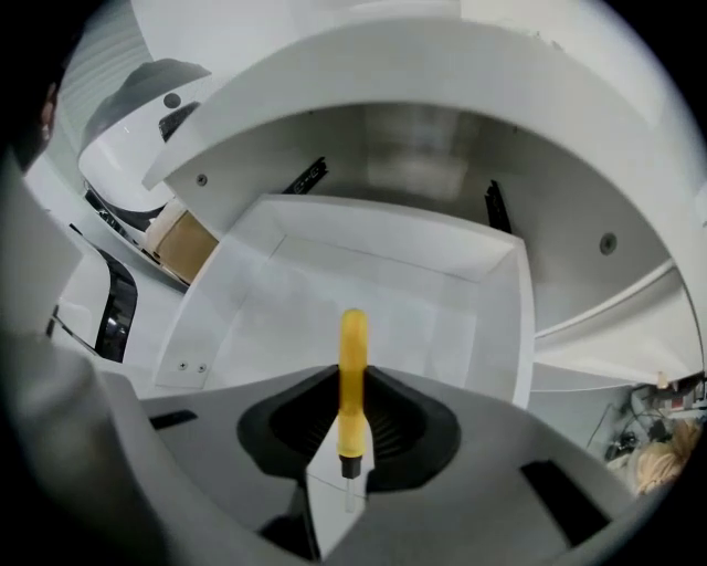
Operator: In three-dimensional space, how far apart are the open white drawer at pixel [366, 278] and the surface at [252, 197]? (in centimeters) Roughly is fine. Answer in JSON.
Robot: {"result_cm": 21}
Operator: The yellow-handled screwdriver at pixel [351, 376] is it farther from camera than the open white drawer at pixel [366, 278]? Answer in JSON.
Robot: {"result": false}
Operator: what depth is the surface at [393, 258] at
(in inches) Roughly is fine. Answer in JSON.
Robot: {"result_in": 9}
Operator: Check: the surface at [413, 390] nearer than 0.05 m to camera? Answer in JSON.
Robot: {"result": false}
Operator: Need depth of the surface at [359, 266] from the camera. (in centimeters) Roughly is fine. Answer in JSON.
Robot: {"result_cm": 23}
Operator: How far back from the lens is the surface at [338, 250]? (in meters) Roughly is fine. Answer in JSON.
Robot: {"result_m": 0.24}
